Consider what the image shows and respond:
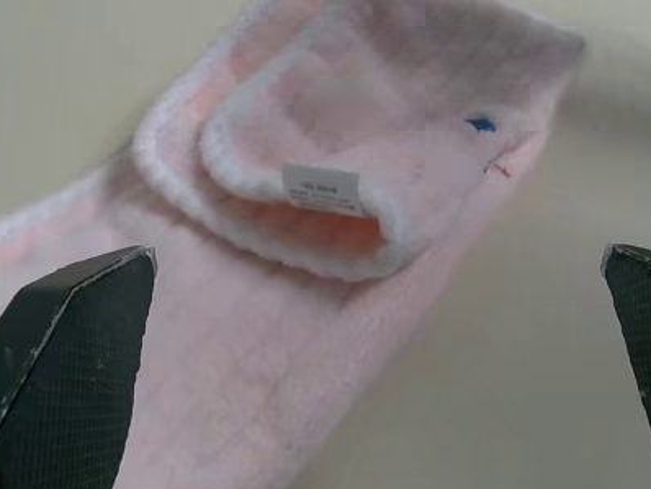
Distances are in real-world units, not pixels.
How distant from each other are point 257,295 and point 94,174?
8.8cm

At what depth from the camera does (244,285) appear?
0.20m

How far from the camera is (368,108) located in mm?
256

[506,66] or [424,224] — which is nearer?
[424,224]

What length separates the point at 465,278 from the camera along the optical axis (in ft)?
0.68

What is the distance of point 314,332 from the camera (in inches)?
7.44

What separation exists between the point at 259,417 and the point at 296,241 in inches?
2.42

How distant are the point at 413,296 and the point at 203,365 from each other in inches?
2.62

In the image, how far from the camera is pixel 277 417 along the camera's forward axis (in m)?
0.17

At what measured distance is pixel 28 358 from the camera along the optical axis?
6.4 centimetres

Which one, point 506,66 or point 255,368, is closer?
point 255,368

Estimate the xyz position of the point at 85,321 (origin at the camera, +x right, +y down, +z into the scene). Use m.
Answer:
(-0.028, 0.009, 0.076)

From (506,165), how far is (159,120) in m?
0.14

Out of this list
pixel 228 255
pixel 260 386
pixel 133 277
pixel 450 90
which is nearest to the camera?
pixel 133 277

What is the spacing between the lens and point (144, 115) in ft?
0.88

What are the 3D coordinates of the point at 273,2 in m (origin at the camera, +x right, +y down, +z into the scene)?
(-0.024, -0.112, 0.291)

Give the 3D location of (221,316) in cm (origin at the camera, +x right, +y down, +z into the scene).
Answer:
(-3.1, 2.1, 19.1)

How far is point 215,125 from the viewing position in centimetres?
24.3

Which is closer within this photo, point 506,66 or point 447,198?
point 447,198

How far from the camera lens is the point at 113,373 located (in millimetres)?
84

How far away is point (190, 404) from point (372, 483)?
0.165 feet

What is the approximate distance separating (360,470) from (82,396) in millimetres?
101

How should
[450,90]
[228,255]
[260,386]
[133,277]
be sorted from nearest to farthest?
[133,277]
[260,386]
[228,255]
[450,90]
